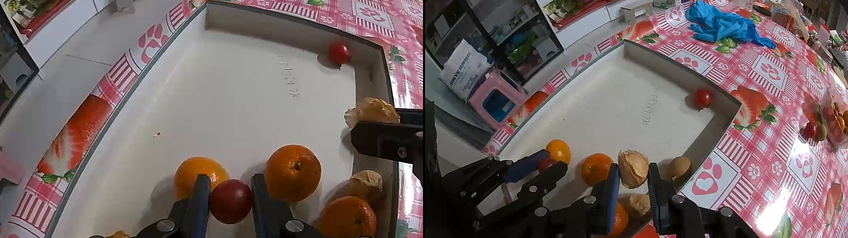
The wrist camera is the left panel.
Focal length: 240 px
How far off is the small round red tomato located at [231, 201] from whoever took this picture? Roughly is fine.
around 0.11 m
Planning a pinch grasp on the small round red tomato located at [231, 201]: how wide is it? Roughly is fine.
around 0.02 m
